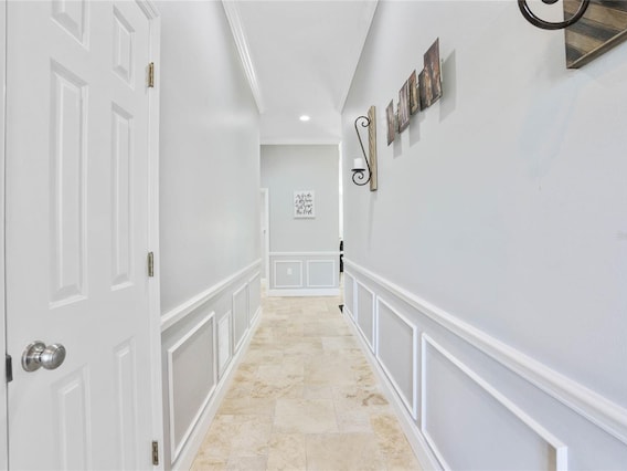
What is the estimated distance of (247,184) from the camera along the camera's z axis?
3377 mm

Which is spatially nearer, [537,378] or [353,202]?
[537,378]

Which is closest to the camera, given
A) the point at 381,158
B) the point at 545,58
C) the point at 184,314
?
the point at 545,58

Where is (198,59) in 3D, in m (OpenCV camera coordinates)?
(-0.68, -1.04, 1.85)

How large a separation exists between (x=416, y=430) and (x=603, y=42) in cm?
177

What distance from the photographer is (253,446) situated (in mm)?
1755

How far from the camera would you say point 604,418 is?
2.16 ft

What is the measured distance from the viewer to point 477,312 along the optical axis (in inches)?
44.4

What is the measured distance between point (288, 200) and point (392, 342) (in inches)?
164

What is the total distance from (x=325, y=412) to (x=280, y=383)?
52cm

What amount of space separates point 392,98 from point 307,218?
13.0 feet

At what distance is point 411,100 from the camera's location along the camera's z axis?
168cm

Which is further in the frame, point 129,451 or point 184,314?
point 184,314

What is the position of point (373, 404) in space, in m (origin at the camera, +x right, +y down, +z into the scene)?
(0.41, 1.15, 2.19)

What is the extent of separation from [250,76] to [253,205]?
1.40m

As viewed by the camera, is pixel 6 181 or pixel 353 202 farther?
pixel 353 202

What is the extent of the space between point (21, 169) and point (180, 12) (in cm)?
134

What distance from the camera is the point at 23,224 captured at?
2.26ft

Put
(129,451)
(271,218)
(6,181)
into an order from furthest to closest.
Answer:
(271,218) > (129,451) > (6,181)

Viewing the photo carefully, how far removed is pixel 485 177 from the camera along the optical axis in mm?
1086

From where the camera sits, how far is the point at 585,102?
27.8 inches

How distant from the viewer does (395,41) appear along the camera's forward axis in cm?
202

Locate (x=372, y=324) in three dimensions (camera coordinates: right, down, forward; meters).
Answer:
(0.50, 0.76, 2.72)
